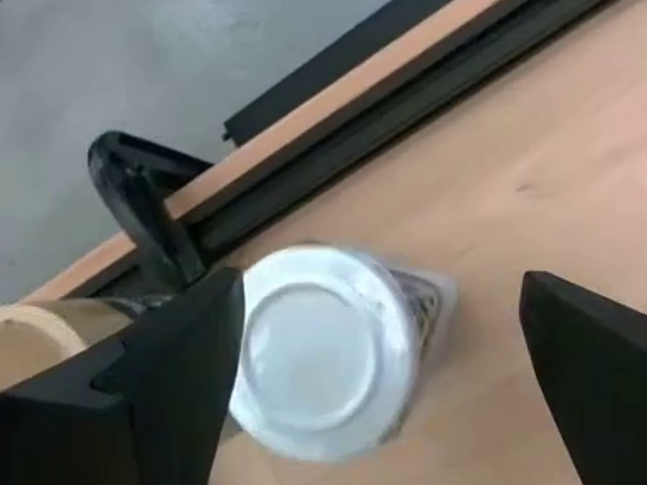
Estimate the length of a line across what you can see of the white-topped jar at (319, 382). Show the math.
Real size ~ 4.6 cm
Endpoints: (296, 458), (360, 253)
Size in pixels = sqrt((360 - 296)**2 + (458 - 253)**2) = 215 px
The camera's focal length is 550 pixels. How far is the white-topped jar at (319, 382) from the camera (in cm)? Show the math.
Depth = focal length * real size / size in pixels = 550 * 4.6 / 215 = 11.8 cm
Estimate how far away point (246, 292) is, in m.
0.12
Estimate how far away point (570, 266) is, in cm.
20.0
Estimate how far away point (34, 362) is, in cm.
13.4
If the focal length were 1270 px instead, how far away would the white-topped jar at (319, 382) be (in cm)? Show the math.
Depth = focal length * real size / size in pixels = 1270 * 4.6 / 215 = 27.2 cm
